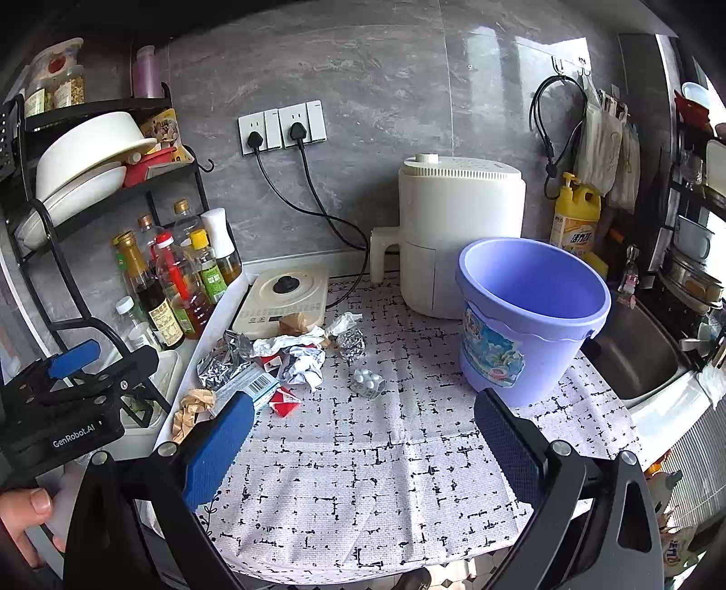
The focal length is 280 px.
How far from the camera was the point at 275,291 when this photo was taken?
550 mm

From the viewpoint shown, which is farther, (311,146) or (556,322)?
(311,146)

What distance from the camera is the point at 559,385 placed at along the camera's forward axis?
328mm

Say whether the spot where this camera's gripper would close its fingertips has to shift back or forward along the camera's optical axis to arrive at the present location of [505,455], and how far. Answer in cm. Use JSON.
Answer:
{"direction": "back", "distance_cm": 4.8}

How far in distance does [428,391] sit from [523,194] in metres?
0.318

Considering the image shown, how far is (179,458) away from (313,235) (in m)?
0.582

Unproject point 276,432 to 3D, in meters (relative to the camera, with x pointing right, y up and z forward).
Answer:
(-0.112, -0.157, 0.325)

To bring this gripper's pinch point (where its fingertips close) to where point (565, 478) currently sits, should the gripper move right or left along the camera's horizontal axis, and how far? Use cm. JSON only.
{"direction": "right", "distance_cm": 5.5}

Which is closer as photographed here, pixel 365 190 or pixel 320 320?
pixel 320 320

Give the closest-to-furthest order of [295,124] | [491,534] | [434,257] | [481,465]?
1. [491,534]
2. [481,465]
3. [434,257]
4. [295,124]

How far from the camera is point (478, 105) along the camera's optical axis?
16.84 inches

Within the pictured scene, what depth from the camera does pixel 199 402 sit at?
1.069 feet

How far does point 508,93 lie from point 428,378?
0.609 meters

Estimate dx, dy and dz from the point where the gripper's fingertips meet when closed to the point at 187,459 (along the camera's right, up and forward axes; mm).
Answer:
(-56, -10, -64)

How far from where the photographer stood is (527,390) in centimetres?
28.4

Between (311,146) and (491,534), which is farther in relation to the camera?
(311,146)

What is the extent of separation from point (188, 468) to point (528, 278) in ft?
1.409

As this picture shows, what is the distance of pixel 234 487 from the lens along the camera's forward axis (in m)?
0.260

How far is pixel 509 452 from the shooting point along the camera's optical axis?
0.259ft

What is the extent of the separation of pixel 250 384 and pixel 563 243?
724 mm

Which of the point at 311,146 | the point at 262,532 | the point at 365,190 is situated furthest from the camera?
the point at 365,190

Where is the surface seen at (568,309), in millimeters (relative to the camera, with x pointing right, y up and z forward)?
(284, 3, 309)

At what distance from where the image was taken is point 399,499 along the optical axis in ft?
0.805

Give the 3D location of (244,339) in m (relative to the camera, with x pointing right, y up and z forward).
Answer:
(-0.201, -0.047, 0.441)

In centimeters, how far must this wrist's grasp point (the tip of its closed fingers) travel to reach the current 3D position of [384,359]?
28.9

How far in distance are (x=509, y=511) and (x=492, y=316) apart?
21.3 cm

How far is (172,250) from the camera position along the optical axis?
410 mm
